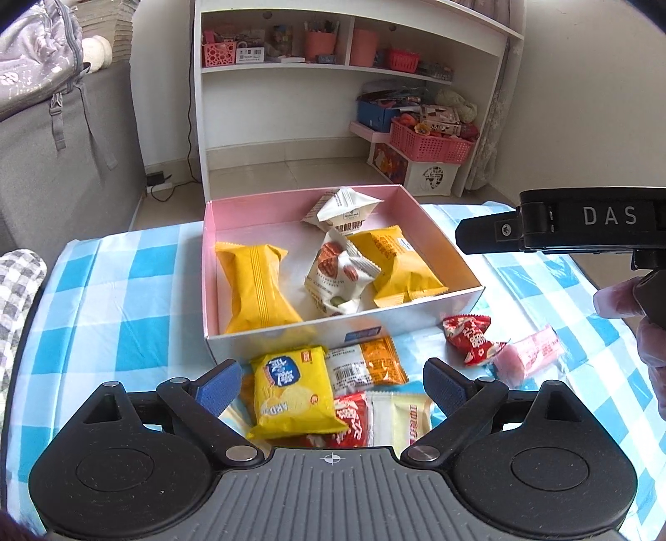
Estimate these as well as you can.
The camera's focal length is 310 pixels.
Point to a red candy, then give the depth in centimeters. (470, 337), 25.0cm
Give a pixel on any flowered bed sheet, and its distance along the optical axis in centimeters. This photo doesn't show any flowered bed sheet.
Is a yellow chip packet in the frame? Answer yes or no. Yes
